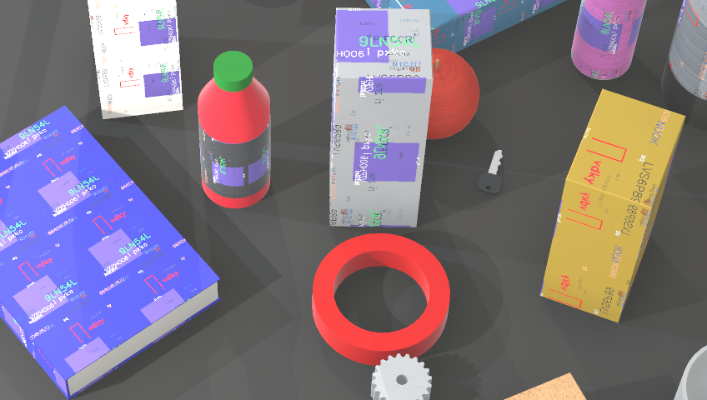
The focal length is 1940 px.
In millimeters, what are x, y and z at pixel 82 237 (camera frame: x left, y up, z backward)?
(214, -30, -1537)

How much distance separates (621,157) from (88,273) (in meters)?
0.424

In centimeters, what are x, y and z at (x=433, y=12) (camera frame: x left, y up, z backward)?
(-6.8, 16.0, -165.5)

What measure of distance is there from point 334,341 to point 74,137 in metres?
0.279

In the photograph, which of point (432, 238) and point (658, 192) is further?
point (432, 238)

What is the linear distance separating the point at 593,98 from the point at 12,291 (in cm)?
52.4

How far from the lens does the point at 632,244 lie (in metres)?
1.455

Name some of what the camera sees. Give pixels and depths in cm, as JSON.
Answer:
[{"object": "box", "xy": [379, 116], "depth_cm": 146.3}]

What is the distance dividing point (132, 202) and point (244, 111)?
13.0 centimetres

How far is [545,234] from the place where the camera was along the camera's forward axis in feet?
5.224

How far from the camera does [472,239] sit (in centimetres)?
158.7

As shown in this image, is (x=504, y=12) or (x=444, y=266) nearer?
(x=444, y=266)

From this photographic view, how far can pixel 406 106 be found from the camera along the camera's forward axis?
4.766ft

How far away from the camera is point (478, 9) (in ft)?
5.446

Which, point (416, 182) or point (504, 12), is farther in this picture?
point (504, 12)

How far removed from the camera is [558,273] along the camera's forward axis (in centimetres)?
152.3

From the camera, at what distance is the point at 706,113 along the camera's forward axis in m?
1.639

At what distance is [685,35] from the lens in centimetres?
159.3
